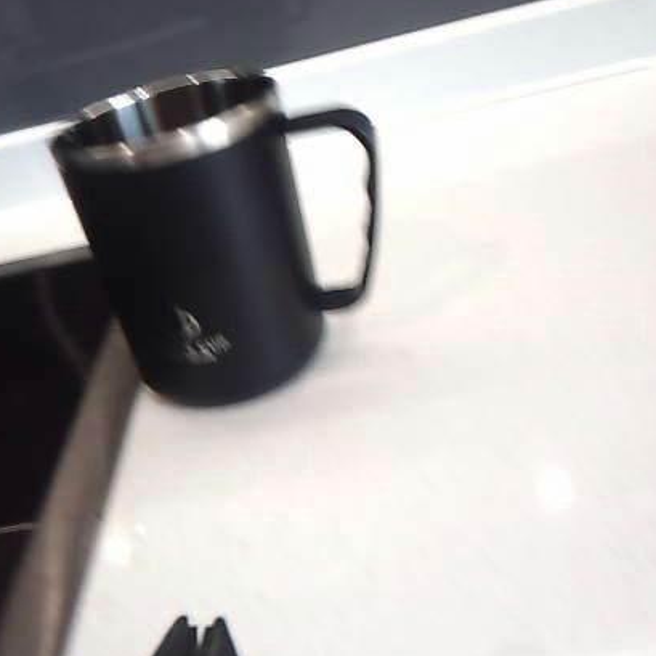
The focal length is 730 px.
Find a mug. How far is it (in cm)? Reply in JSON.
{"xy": [196, 241], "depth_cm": 24.7}
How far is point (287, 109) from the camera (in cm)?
53.8
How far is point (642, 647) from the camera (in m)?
0.17
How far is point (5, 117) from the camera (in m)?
0.56
